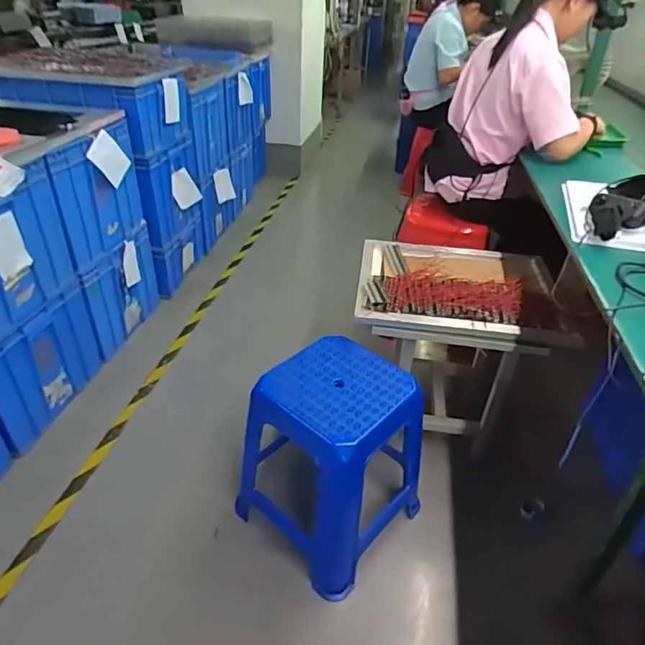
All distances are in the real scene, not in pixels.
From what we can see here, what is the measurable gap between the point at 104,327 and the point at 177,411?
1.383 feet

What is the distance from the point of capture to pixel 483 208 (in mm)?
1937

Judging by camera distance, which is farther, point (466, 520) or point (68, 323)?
point (68, 323)

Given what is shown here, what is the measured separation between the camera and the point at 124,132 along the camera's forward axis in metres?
1.650

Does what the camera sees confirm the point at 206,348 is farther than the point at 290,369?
Yes

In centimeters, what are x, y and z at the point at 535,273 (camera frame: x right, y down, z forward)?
(58.4, -13.5, 130.8)

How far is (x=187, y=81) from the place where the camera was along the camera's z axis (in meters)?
2.033

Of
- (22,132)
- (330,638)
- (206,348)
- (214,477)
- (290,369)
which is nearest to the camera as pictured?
(290,369)

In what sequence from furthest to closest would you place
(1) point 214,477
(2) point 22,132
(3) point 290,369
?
(1) point 214,477 > (2) point 22,132 > (3) point 290,369

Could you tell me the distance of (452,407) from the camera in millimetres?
1679

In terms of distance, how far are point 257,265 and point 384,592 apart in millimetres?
1261

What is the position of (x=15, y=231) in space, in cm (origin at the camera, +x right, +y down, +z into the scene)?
(-80.8, -24.0, 125.8)

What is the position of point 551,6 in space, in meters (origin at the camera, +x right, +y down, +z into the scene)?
(0.655, -0.904, 1.368)

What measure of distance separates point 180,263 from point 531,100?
1.540 metres

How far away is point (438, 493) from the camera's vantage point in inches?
51.98

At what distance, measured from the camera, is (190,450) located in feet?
5.148

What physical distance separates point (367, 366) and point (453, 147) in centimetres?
101.7

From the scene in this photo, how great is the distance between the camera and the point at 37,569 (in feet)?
3.803

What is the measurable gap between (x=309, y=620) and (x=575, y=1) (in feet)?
6.022

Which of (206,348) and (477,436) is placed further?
(206,348)

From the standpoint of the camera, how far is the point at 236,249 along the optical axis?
266.7cm

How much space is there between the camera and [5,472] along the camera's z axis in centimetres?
133.2

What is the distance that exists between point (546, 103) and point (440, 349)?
1.115m
